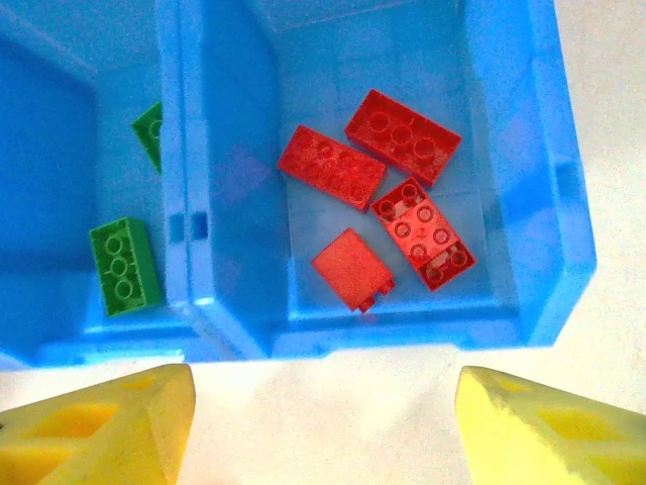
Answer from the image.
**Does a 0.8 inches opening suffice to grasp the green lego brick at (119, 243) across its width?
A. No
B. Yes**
A. No

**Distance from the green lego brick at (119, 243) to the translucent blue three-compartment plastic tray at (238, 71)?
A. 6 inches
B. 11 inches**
A. 6 inches

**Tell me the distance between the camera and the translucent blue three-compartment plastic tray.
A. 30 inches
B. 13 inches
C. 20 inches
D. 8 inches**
D. 8 inches

